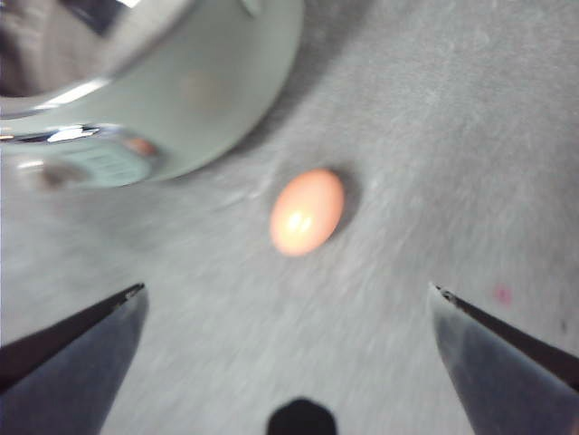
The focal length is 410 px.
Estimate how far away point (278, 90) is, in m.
0.29
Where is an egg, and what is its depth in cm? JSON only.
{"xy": [308, 211], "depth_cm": 26.0}
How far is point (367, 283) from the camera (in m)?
0.28
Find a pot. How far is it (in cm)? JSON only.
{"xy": [209, 101], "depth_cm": 24.1}
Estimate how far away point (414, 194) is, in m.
0.28
